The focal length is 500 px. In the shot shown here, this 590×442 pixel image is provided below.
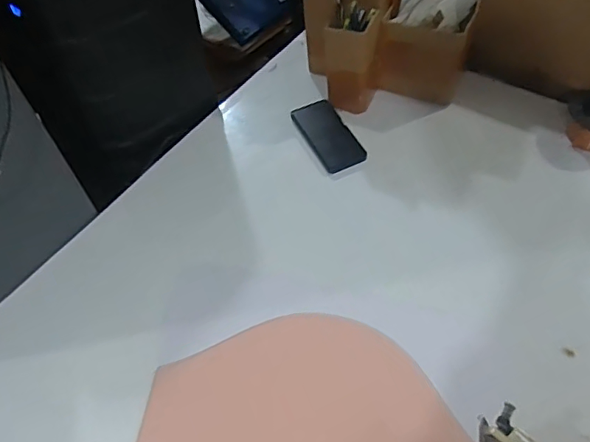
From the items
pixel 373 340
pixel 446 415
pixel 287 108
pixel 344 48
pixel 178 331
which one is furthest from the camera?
pixel 287 108

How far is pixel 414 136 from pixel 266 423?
52.7 centimetres

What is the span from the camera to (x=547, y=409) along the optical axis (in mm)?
624

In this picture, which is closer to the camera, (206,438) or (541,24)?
(206,438)

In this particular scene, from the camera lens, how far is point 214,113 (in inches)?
38.89

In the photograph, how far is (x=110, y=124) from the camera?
0.879 meters

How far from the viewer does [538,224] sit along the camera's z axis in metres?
0.783

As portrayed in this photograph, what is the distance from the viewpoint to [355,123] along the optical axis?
2.982 feet

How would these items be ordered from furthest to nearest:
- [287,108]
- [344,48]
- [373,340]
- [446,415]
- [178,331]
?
1. [287,108]
2. [344,48]
3. [178,331]
4. [373,340]
5. [446,415]

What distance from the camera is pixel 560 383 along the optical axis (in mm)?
635

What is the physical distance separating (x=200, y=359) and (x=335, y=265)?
251 mm

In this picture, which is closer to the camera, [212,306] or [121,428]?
[121,428]

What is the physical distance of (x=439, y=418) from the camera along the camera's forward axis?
2.060 ft

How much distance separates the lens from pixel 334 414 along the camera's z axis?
660mm

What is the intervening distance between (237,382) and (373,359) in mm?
186

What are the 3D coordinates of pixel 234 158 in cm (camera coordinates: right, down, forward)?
(-10.9, -11.2, 91.6)

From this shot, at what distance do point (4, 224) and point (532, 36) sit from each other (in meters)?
0.929

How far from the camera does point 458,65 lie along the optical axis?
89.5cm

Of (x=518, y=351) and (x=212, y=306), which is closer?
(x=518, y=351)

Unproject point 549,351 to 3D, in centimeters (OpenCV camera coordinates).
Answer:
(34.4, 17.7, 66.4)

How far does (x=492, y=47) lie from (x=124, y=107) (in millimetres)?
706

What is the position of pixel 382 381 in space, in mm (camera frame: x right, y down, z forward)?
(117, 215, 668)

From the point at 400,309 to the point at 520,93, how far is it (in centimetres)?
50.9
